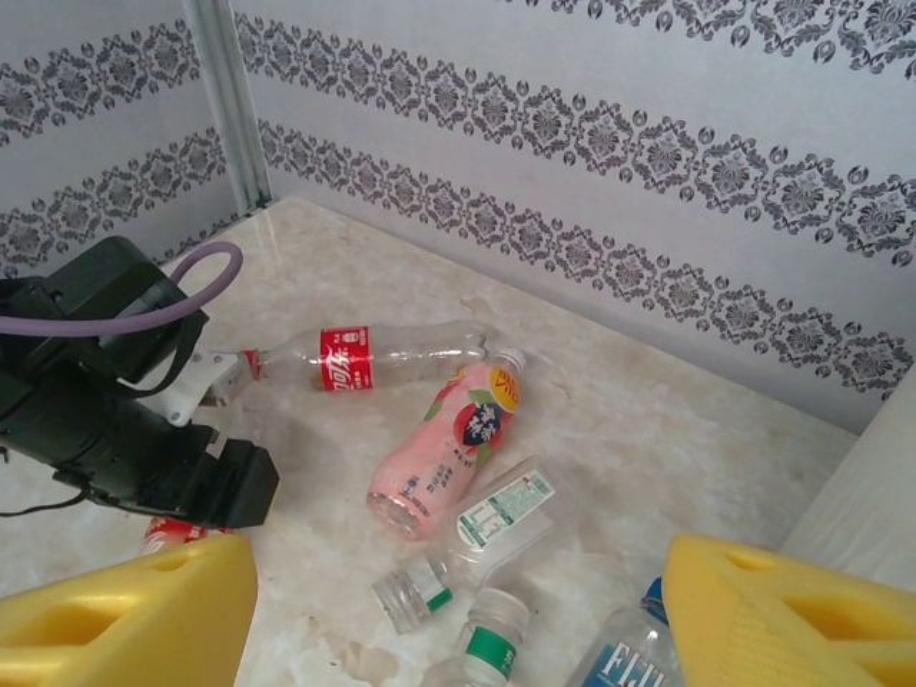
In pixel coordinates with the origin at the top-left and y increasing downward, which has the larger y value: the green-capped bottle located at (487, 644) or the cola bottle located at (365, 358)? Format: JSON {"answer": "the green-capped bottle"}
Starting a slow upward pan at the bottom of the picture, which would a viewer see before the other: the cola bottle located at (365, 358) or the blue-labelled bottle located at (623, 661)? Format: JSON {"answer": "the blue-labelled bottle"}
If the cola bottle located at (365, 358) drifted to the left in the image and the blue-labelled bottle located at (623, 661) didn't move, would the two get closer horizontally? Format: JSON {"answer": "no"}
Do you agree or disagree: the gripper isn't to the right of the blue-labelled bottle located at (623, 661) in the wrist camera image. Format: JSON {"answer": "agree"}
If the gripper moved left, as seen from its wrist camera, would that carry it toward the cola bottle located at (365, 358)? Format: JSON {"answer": "yes"}
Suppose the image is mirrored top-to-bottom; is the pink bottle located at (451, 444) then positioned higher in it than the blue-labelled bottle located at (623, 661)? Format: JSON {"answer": "no"}
